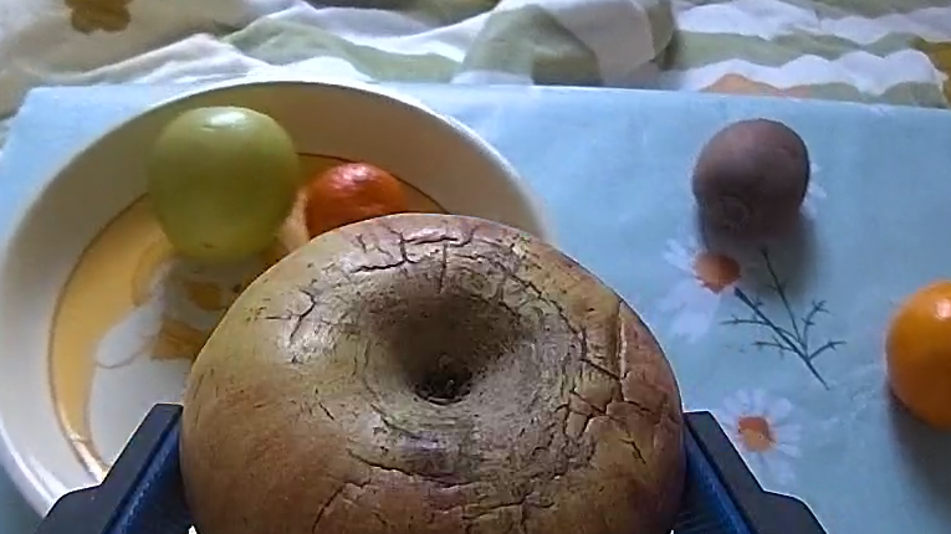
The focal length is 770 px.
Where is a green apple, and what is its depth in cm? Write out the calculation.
Pixel: (223, 168)
Edge pixels: (224, 106), (224, 260)
Size in pixels = 260 − 106 = 154 px
Real size ≈ 5.3 cm
Depth = focal length × real size / size in pixels = 770 × 5.3 / 154 = 26.5 cm
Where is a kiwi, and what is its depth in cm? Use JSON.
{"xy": [753, 173], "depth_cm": 29.6}
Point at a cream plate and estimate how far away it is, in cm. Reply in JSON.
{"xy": [91, 318], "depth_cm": 25.7}
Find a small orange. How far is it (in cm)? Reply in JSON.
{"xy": [947, 347], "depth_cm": 23.5}
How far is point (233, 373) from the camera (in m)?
0.094
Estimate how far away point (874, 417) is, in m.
0.261
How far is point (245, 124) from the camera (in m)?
0.258
